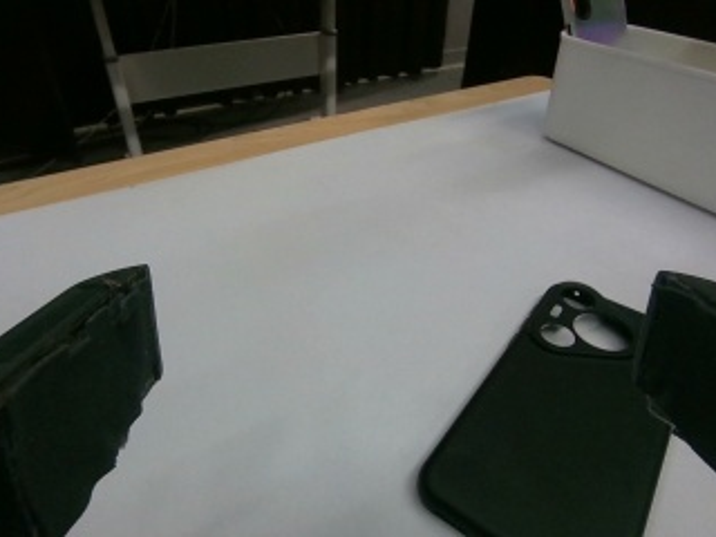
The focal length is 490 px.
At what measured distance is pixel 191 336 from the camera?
251 mm

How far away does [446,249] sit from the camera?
323mm

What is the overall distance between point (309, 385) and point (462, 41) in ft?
9.293

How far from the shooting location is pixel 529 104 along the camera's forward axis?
557 mm

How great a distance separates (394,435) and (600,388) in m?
0.098

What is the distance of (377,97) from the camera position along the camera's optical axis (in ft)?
7.706

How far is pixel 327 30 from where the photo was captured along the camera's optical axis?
1706 millimetres

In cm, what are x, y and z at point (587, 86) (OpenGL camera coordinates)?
(19.5, 15.6, -41.5)

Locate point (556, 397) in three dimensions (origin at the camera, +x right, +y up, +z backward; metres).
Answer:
(0.089, -0.058, -0.218)

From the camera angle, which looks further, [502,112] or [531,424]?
[502,112]

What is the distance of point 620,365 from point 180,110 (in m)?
2.134

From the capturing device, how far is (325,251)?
1.031 ft

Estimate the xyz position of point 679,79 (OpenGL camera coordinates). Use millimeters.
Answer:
(233, 138, -354)

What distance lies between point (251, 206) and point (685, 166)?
1.082ft

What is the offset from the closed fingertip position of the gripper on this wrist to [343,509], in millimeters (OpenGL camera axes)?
(-14, -85, -71)

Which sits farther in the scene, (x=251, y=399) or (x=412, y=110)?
(x=412, y=110)

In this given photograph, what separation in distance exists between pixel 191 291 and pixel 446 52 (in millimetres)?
2722

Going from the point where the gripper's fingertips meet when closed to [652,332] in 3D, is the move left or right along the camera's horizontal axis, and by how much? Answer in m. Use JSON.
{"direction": "right", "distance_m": 0.044}

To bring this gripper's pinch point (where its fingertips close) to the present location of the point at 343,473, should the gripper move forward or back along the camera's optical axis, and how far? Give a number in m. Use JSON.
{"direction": "forward", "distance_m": 0.083}

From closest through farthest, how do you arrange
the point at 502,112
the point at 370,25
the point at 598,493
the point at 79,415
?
the point at 79,415 → the point at 598,493 → the point at 502,112 → the point at 370,25

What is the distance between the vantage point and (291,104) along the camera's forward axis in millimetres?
2227

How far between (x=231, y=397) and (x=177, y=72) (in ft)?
5.277

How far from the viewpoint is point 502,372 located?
229 mm

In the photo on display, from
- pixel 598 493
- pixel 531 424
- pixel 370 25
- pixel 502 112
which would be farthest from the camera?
pixel 370 25

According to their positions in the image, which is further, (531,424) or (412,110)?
(412,110)

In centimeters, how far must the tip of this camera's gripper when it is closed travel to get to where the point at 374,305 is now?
16.4

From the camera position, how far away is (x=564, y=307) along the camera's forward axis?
0.269 meters
